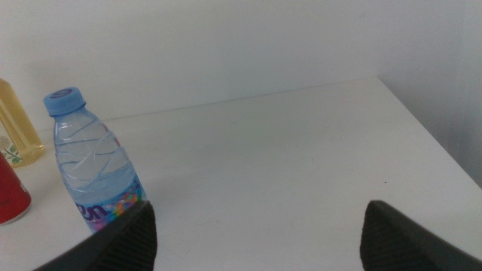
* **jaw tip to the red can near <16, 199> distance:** 43 centimeters
